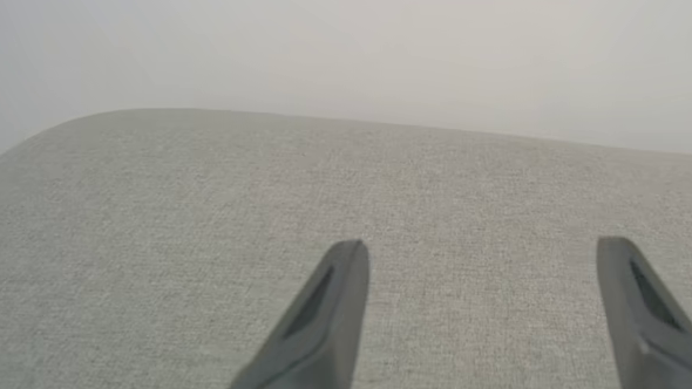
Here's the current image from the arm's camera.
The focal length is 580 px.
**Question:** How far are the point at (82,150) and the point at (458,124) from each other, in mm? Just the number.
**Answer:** 392

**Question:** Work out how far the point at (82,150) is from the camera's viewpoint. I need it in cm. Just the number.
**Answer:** 48.3

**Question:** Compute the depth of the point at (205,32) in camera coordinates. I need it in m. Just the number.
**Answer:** 0.701

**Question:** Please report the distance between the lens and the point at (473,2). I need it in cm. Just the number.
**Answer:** 62.4

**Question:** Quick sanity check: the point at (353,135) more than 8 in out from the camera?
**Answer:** Yes

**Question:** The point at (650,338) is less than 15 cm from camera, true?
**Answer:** Yes

